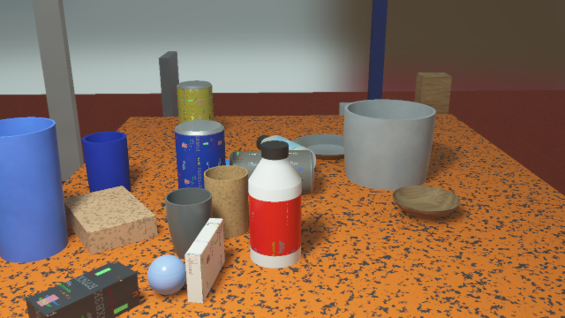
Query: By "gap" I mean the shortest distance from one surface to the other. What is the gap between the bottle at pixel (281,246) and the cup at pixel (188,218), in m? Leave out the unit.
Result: 0.043
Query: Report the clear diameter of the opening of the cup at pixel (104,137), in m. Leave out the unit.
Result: 0.054
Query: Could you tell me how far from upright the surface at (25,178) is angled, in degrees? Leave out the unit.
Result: 2
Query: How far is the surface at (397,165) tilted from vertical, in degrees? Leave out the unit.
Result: 3
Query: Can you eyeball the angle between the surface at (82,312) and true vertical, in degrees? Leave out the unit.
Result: 0
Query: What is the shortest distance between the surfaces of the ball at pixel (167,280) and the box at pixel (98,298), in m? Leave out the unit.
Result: 0.013
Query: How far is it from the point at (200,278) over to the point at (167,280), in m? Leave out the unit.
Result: 0.034
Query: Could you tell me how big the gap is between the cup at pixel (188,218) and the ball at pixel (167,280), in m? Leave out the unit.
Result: 0.041
